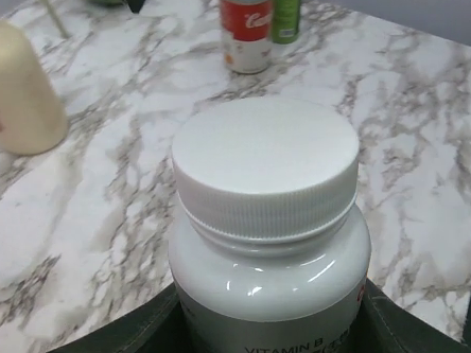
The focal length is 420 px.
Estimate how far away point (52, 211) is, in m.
0.420
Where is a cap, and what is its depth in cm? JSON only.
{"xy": [265, 162], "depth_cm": 7.9}
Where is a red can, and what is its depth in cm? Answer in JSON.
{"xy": [245, 19], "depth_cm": 49.1}
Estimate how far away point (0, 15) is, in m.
0.591
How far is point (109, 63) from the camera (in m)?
0.551
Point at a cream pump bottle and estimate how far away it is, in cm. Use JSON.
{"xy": [5, 88], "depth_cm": 38.4}
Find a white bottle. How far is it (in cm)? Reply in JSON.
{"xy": [268, 279], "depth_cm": 8.5}
